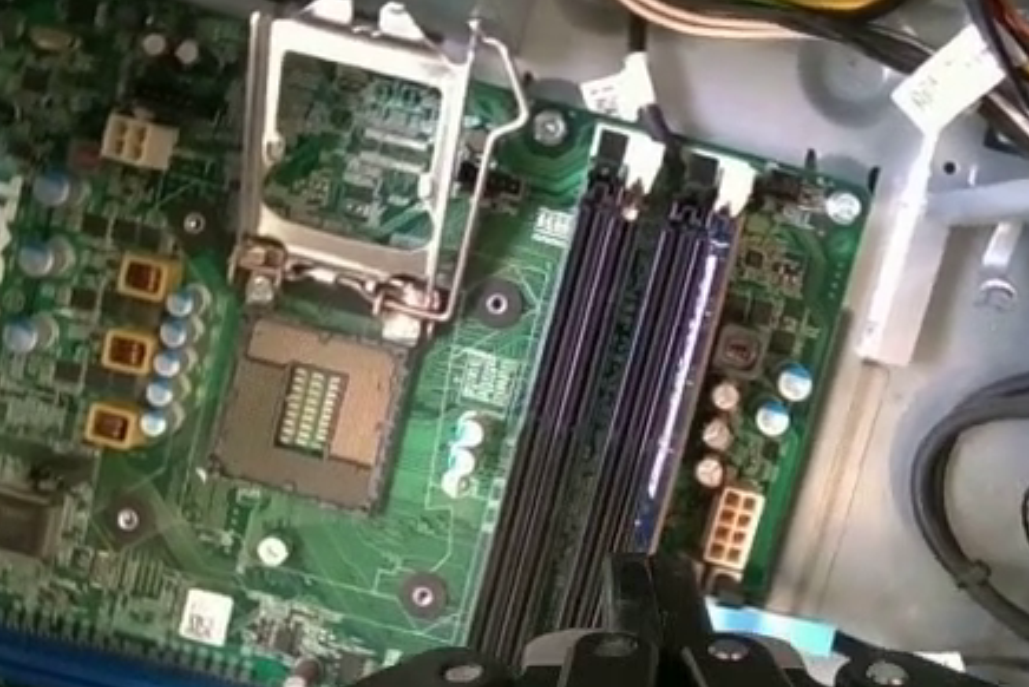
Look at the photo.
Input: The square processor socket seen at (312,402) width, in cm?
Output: About 4.0 cm across.
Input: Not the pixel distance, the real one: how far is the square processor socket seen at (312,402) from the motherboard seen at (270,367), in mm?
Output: Approximately 13 mm.
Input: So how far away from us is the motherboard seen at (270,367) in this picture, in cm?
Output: It's about 22.2 cm away.
